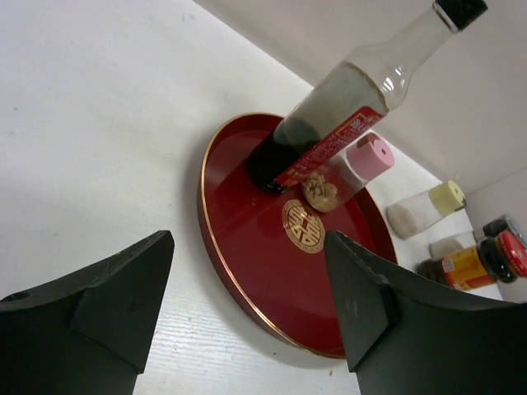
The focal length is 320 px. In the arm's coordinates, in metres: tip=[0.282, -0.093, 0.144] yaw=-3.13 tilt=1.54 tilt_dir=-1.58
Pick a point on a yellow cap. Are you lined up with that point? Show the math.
Yellow cap: at (447, 197)
Going straight down, the gripper lands at: (142, 313)
Error right in the picture ≈ 0.374 m
Error up in the picture ≈ 0.215 m
Picture right, in the arm's axes = (cos(yaw), sin(yaw)) = (cos(-3.13), sin(-3.13)) = (-1.000, -0.012)
Picture up, in the arm's axes = (-sin(yaw), cos(yaw)) = (0.012, -1.000)
Move = error right · picture right + error up · picture up = 0.374 · (-1.000, -0.012) + 0.215 · (0.012, -1.000) = (-0.371, -0.219) m
Target = tip + move = (0.282, -0.093) + (-0.371, -0.219) = (-0.089, -0.312) m
Length of the move = √((-0.371)² + (-0.219)²) = 0.431 m
Lined up (within 0.02 m)? 0.431 ≥ 0.02, so no
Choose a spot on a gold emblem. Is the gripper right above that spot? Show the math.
Gold emblem: at (302, 224)
Going straight down, the gripper lands at: (142, 313)
Error right in the picture ≈ 0.165 m
Error up in the picture ≈ 0.137 m
Picture right, in the arm's axes = (cos(yaw), sin(yaw)) = (cos(-3.13), sin(-3.13)) = (-1.000, -0.012)
Picture up, in the arm's axes = (-sin(yaw), cos(yaw)) = (0.012, -1.000)
Move = error right · picture right + error up · picture up = 0.165 · (-1.000, -0.012) + 0.137 · (0.012, -1.000) = (-0.163, -0.139) m
Target = tip + move = (0.282, -0.093) + (-0.163, -0.139) = (0.119, -0.232) m
Length of the move = √((-0.163)² + (-0.139)²) = 0.214 m
Lined up (within 0.02 m)? 0.214 ≥ 0.02, so no
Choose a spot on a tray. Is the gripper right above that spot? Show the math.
Tray: at (264, 239)
Going straight down, the gripper lands at: (142, 313)
Error right in the picture ≈ 0.108 m
Error up in the picture ≈ 0.098 m
Picture right, in the arm's axes = (cos(yaw), sin(yaw)) = (cos(-3.13), sin(-3.13)) = (-1.000, -0.012)
Picture up, in the arm's axes = (-sin(yaw), cos(yaw)) = (0.012, -1.000)
Move = error right · picture right + error up · picture up = 0.108 · (-1.000, -0.012) + 0.098 · (0.012, -1.000) = (-0.107, -0.099) m
Target = tip + move = (0.282, -0.093) + (-0.107, -0.099) = (0.175, -0.192) m
Length of the move = √((-0.107)² + (-0.099)²) = 0.146 m
Lined up (within 0.02 m)? 0.146 ≥ 0.02, so no
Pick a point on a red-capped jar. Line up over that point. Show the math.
Red-capped jar: at (498, 259)
Going straight down, the gripper lands at: (142, 313)
Error right in the picture ≈ 0.412 m
Error up in the picture ≈ 0.118 m
Picture right, in the arm's axes = (cos(yaw), sin(yaw)) = (cos(-3.13), sin(-3.13)) = (-1.000, -0.012)
Picture up, in the arm's axes = (-sin(yaw), cos(yaw)) = (0.012, -1.000)
Move = error right · picture right + error up · picture up = 0.412 · (-1.000, -0.012) + 0.118 · (0.012, -1.000) = (-0.411, -0.123) m
Target = tip + move = (0.282, -0.093) + (-0.411, -0.123) = (-0.129, -0.216) m
Length of the move = √((-0.411)² + (-0.123)²) = 0.429 m
Lined up to begin with (within 0.02 m)? 0.429 ≥ 0.02, so no
